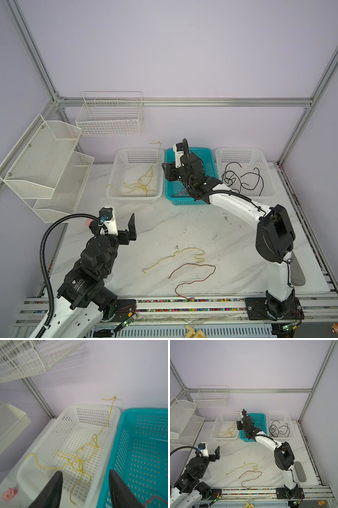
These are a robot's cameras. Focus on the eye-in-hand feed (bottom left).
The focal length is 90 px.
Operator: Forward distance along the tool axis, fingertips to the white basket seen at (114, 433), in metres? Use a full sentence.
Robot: Looking down the gripper's axis, the fingertips are behind the white basket seen at (114, 433) by 0.181 metres.
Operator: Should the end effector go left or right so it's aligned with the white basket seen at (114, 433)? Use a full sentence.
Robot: For alignment with the white basket seen at (114, 433), the direction of travel is right.
